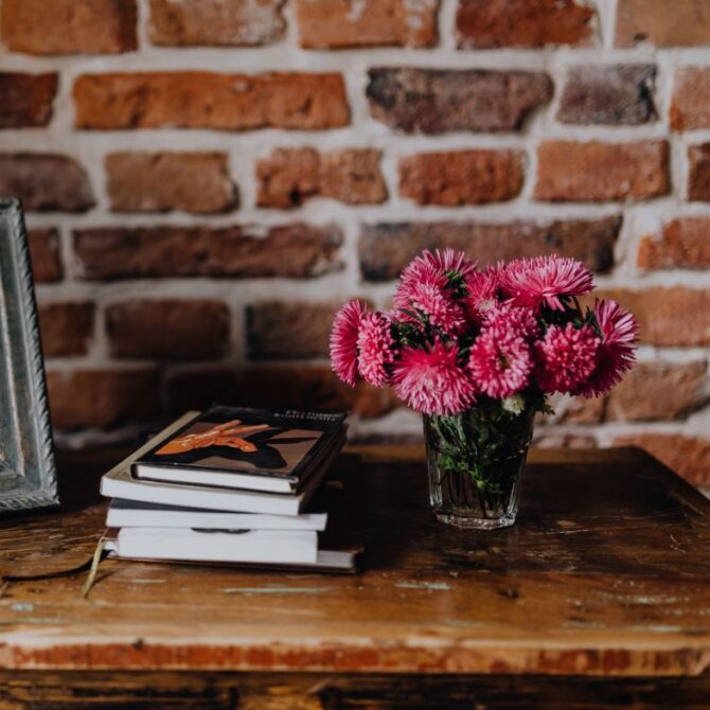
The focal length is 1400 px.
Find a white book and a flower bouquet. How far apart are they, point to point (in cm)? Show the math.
White book: at (319, 561), depth ≈ 101.5 cm
Flower bouquet: at (484, 366), depth ≈ 100.9 cm
Difference across the image ≈ 18.4 cm
Depth difference = 101.5 - 100.9 = 0.6 cm
Total distance = sqrt(difference across the image^2 + depth difference^2) = sqrt(18.4^2 + 0.6^2) = 18.4 cm
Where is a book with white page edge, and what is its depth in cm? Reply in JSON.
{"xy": [229, 558], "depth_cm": 101.9}
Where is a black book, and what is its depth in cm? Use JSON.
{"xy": [244, 449], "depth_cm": 107.6}
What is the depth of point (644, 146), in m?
1.300
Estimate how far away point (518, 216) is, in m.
1.321
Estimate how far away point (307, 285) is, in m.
1.345
